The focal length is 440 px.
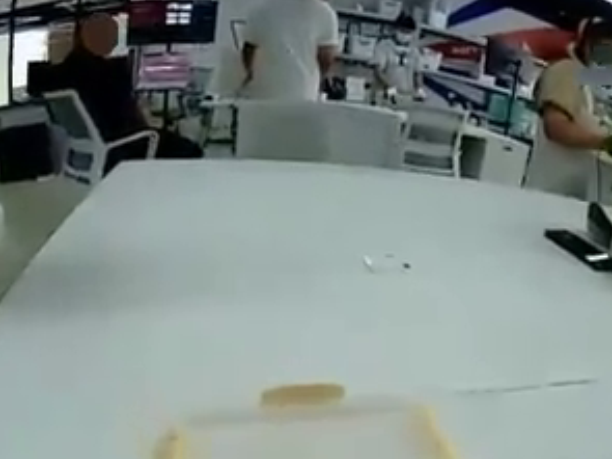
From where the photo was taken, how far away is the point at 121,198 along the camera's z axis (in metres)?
0.755

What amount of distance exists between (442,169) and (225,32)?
3.021 m

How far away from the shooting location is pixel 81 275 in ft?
1.565

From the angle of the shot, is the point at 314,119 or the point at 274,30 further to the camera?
the point at 274,30

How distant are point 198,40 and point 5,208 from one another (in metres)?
1.943

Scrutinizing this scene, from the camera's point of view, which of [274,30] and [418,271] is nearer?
[418,271]

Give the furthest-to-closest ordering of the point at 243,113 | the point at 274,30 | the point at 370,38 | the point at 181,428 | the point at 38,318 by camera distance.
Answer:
the point at 370,38 → the point at 274,30 → the point at 243,113 → the point at 38,318 → the point at 181,428

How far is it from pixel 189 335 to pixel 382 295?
22.2cm

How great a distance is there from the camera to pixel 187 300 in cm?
44.4

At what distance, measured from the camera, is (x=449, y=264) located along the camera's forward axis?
0.596 m

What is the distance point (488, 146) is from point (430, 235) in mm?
2803

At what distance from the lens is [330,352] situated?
0.382 metres

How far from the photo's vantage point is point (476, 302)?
1.642ft

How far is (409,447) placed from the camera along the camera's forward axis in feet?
0.913

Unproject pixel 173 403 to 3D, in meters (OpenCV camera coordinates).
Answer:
(-0.102, 0.127, 0.301)

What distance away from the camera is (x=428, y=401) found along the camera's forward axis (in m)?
0.327

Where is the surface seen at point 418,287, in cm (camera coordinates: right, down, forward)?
(13.5, 6.8, 51.6)
